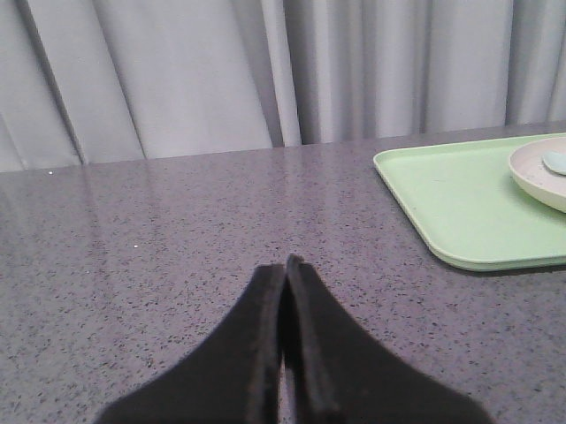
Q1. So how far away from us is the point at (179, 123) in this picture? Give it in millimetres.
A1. 639 mm

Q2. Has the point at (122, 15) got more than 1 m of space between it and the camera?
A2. no

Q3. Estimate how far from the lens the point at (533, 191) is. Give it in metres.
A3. 0.380 m

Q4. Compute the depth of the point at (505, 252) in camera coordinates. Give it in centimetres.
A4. 33.6 cm

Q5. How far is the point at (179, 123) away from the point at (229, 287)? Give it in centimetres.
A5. 37.1 cm

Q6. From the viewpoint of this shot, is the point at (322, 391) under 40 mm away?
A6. no

